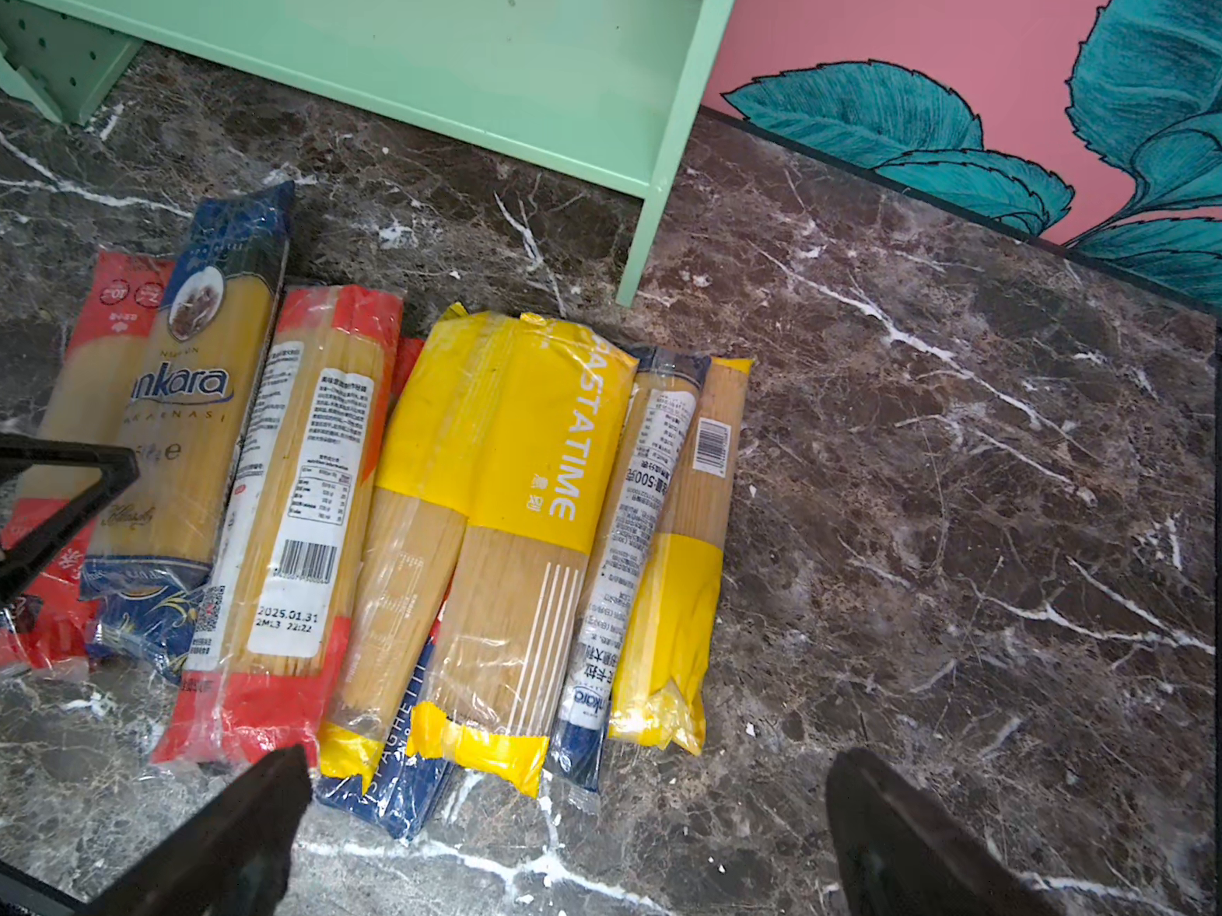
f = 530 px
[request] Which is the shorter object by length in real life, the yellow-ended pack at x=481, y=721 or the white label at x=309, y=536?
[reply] the white label
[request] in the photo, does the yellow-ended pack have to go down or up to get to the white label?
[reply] up
